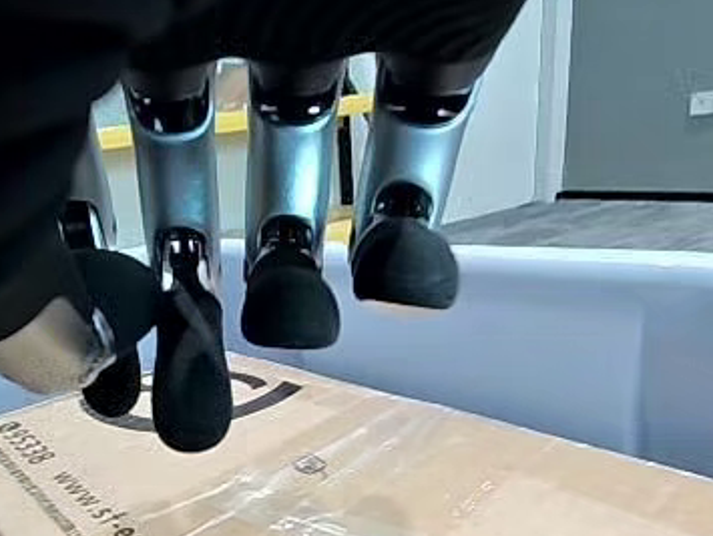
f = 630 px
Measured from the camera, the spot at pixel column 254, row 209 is 14.9 cm away.
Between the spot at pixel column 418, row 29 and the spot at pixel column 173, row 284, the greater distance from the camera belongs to the spot at pixel column 173, row 284.
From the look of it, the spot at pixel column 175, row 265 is 14.0 cm from the camera.
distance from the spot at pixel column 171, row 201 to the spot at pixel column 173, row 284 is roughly 1.9 cm
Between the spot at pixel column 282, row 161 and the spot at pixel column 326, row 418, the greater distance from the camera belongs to the spot at pixel column 326, row 418.
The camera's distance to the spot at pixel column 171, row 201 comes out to 13.9 cm.
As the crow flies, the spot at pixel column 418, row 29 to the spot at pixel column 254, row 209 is 7.0 cm.
